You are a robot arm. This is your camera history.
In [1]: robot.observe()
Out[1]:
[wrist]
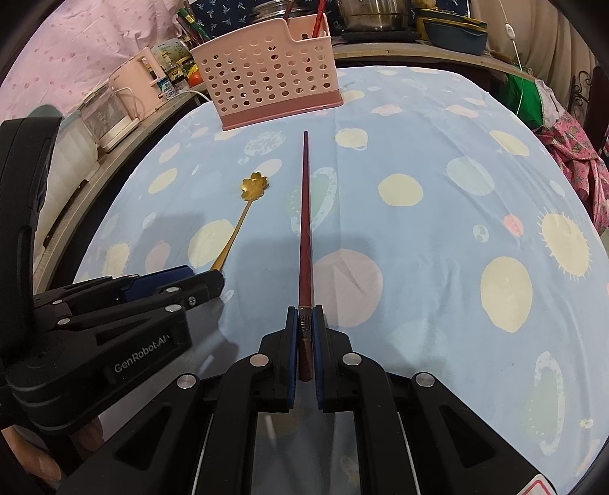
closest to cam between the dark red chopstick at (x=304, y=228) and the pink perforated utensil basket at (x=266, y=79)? The dark red chopstick.
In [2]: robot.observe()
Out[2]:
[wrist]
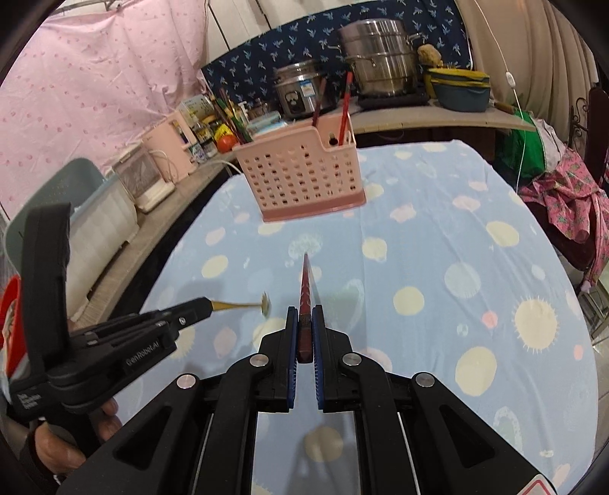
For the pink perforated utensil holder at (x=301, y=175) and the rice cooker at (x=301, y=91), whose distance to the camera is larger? The rice cooker.
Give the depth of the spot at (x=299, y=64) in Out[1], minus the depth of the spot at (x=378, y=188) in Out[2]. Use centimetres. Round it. -17 cm.
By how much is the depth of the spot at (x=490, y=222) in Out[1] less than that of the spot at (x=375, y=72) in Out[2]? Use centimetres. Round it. 49 cm.
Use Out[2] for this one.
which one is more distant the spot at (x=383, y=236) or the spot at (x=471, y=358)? The spot at (x=383, y=236).
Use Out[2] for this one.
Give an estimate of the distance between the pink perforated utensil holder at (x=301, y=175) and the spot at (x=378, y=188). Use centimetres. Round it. 14 cm.
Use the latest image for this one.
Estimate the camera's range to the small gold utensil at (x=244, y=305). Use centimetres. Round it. 29 cm.
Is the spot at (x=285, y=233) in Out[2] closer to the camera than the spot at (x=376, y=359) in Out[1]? No.
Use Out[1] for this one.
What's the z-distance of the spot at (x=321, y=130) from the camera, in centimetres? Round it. 24 cm.
